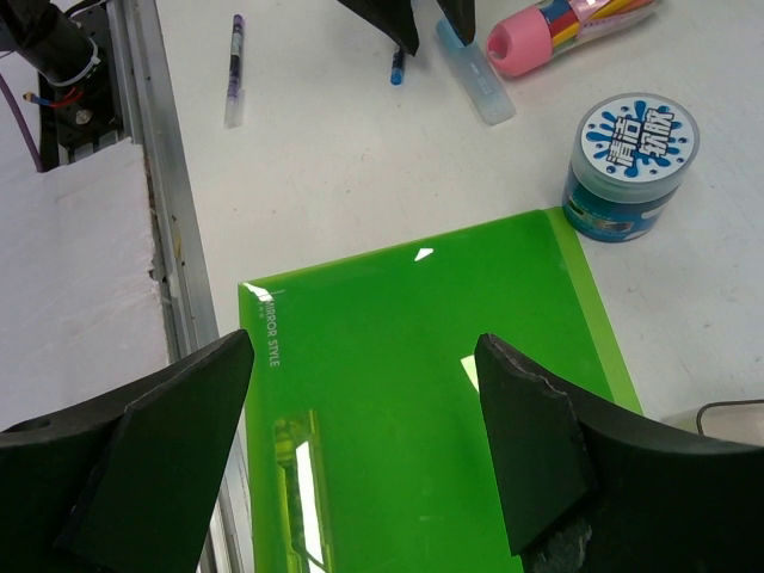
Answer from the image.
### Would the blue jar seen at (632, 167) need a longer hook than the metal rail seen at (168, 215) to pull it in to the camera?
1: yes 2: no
2

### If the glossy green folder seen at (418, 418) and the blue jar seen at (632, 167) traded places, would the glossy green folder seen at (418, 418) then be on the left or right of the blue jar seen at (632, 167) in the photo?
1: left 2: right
2

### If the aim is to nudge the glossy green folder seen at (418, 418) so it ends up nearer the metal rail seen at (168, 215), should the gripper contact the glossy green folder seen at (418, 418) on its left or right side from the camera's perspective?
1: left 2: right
2

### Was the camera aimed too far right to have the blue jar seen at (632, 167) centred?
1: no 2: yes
1

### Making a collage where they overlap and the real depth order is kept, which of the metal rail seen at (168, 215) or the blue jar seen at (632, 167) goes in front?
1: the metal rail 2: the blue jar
2

